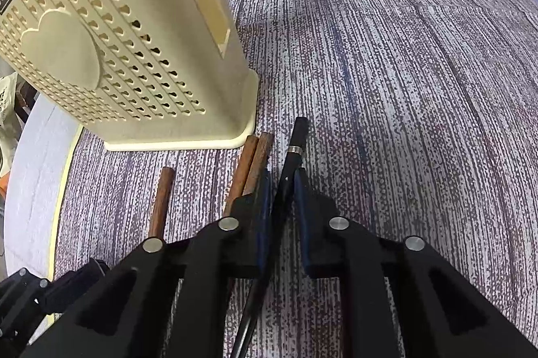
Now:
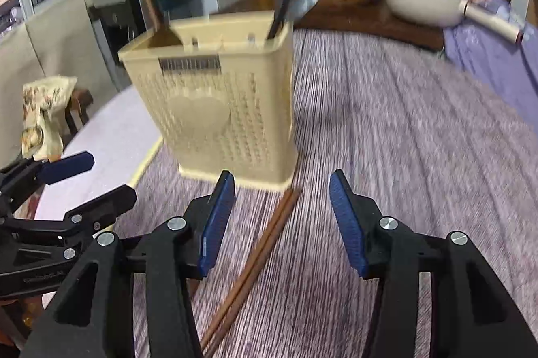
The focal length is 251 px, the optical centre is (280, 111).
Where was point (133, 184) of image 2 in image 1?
[64, 179]
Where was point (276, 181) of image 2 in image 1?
[226, 133]
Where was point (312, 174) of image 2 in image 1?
[285, 105]
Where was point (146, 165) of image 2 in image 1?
[74, 151]
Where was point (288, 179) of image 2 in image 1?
[247, 123]
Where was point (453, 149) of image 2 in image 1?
[486, 43]
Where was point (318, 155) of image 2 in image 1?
[290, 73]
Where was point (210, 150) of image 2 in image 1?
[112, 108]
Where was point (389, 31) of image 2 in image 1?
out of view
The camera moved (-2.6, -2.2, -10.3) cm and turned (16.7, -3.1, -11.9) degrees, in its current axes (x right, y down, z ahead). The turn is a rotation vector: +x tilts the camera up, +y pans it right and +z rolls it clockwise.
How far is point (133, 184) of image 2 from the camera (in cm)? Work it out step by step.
In image 1: (64, 179)
Lens distortion: too large to triangulate
Depth ≈ 25.7 cm
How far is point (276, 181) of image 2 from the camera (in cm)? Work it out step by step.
In image 1: (226, 133)
Lens distortion: small
Corrected for the turn = (226, 133) rotated by (-16.7, 3.1, 11.9) degrees = (226, 198)
Shift in x = 226 − 276 = -50 px
Pixels from centre = 226 − 280 = -54 px
Depth = (focal length × move right − pixels from centre × move ahead) / shift = (251 × (-2.6) − (-54) × (-10.3)) / (-50) = (-652.6 − 556.2) / (-50) = -1208.8 / (-50) = 24.2 cm
